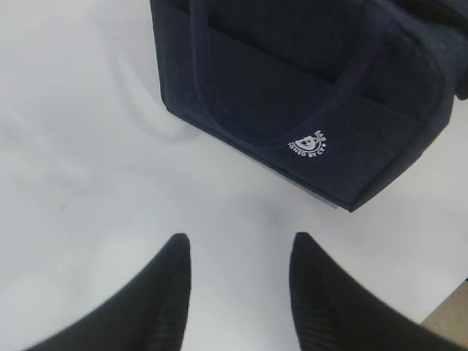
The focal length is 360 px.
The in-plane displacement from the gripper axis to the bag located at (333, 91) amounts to 0.059 m right and 0.037 m up.
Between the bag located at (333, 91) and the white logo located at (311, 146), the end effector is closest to the bag.
